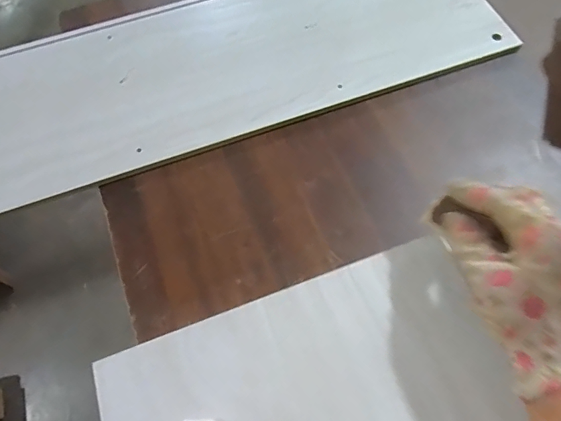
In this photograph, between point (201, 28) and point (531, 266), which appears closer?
point (531, 266)

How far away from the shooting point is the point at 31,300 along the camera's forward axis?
1387 mm

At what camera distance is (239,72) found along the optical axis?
591mm

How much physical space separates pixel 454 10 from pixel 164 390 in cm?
64.6

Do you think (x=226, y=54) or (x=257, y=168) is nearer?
(x=257, y=168)

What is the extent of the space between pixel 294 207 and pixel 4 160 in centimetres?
39.2

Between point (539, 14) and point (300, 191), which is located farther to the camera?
point (539, 14)

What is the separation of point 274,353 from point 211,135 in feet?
1.095

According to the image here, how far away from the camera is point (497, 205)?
273mm

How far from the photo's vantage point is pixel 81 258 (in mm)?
1410

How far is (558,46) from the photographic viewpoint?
61.2cm

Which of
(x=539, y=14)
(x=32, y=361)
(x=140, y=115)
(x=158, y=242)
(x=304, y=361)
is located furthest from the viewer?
(x=32, y=361)

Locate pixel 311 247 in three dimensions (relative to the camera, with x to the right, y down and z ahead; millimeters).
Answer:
(36, 42, 489)

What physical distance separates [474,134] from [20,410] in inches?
51.04

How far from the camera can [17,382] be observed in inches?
46.68

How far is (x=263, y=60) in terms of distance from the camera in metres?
0.596

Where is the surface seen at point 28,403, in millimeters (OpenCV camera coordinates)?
(-687, 524, 1170)

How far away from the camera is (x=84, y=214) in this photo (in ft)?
4.475

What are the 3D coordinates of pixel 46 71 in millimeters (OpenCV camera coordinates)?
(-341, -203, 605)

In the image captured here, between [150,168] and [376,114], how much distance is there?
0.309 m

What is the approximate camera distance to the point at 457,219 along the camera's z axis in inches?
11.57

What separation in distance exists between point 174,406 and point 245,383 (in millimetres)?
51

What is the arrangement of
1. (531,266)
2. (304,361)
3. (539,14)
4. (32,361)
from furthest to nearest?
1. (32,361)
2. (539,14)
3. (304,361)
4. (531,266)
